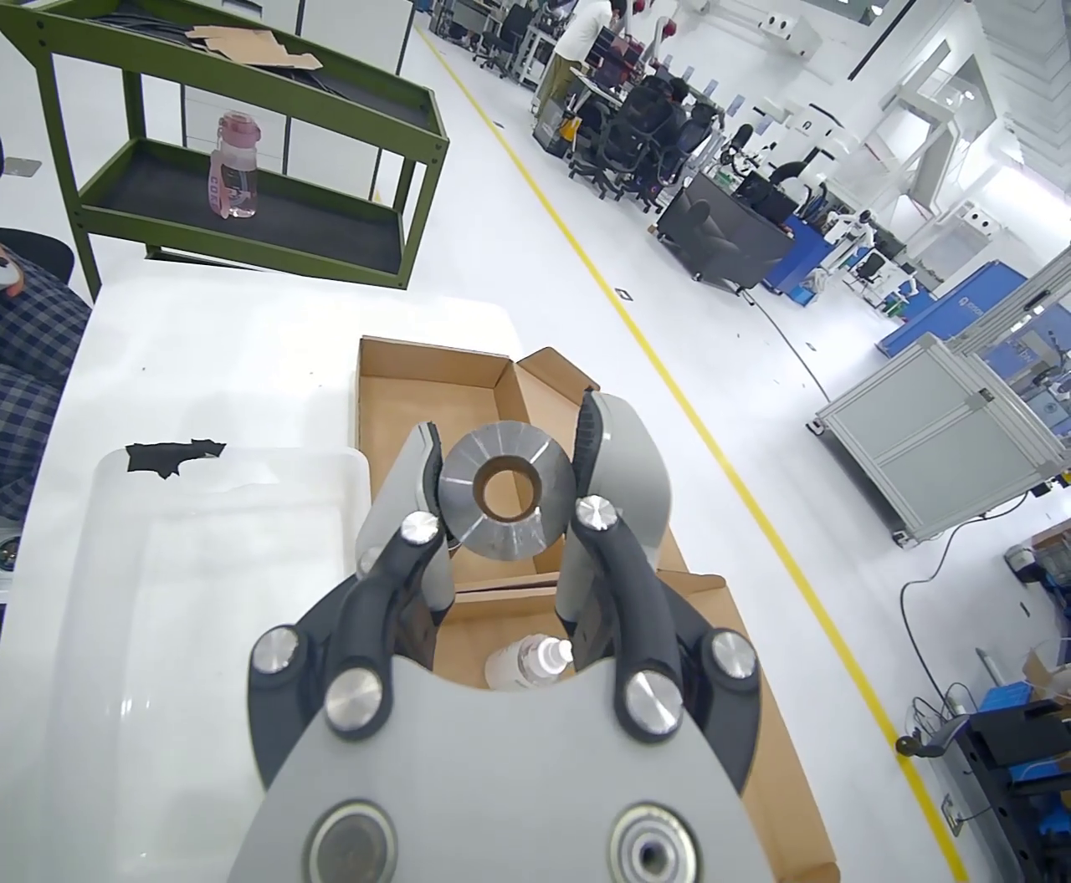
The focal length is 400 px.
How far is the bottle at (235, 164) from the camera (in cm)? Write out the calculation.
True size ≈ 9.5 cm
Edges: (210, 163), (256, 166)
Apparent size = √((256 - 210)² + (166 - 163)²) = 46 px
Distance from the camera = focal length × true size / apparent size = 400 × 9.5 / 46 = 82.6 cm
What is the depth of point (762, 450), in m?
2.114
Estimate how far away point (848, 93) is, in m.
3.770
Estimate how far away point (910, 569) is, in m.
2.038
